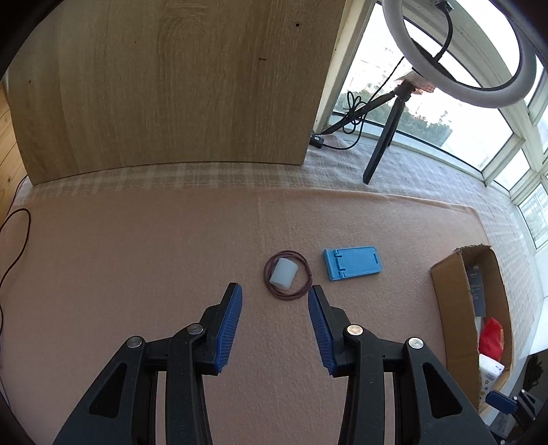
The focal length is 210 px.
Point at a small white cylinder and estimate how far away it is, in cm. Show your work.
Pixel: (284, 272)
Endpoints: (278, 287), (289, 260)
Apparent size = sqrt((289 - 278)^2 + (287 - 260)^2) = 29 px
Actual size ≈ 3.0 cm
Distance from the camera = focal length * actual size / apparent size = 210 * 3.0 / 29 = 21.7 cm
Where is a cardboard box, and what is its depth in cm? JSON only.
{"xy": [449, 278], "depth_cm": 21.2}
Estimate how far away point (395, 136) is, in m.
0.434
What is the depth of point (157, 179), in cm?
25.0
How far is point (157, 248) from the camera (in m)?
0.204
